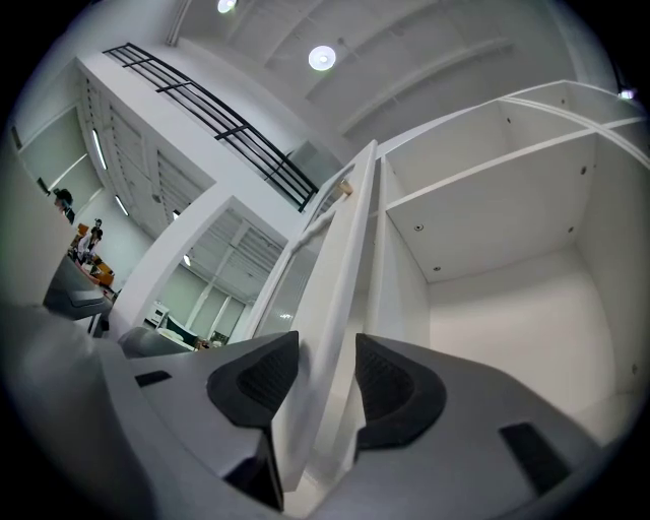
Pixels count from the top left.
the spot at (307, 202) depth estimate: 2.363 meters
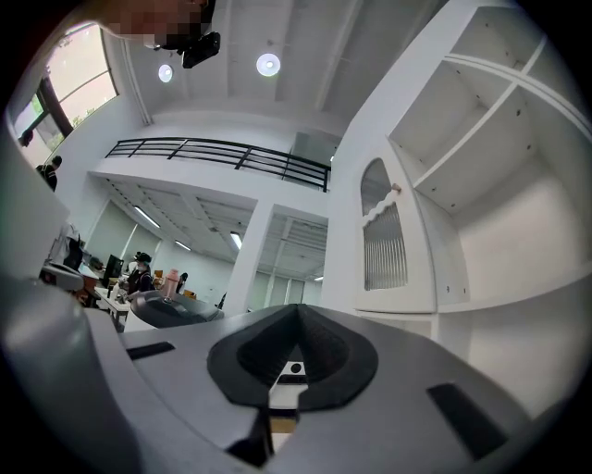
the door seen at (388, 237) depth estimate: 0.373 meters
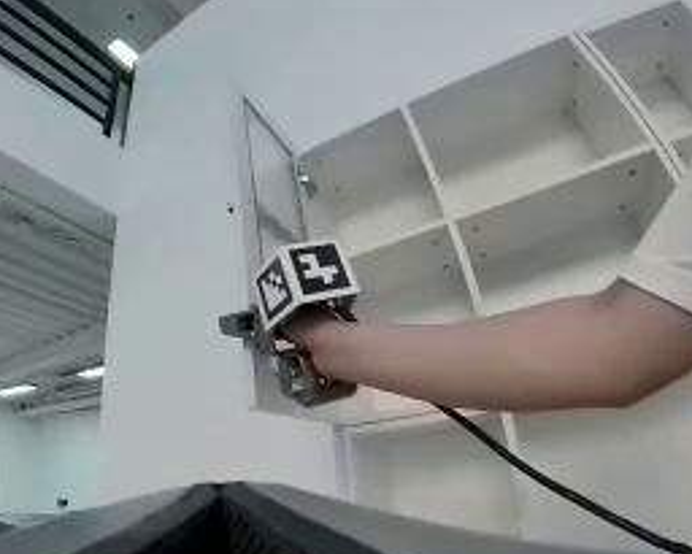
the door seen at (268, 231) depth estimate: 0.680 meters
